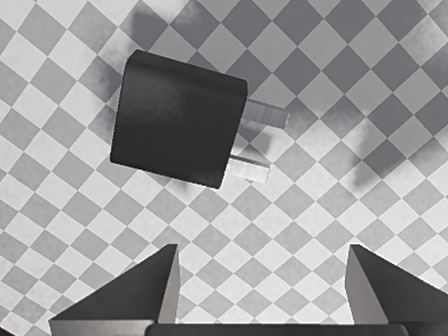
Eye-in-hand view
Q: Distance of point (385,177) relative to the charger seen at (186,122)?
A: 8.5 centimeters
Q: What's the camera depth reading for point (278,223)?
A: 20.2 centimeters
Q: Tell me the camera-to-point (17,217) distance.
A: 20.3 centimeters
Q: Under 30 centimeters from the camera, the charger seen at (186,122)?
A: Yes
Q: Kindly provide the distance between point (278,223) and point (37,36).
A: 11.6 centimeters
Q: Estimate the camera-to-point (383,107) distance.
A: 18.0 centimeters
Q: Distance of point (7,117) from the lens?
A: 18.6 centimeters
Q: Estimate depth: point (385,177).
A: 19.2 centimeters
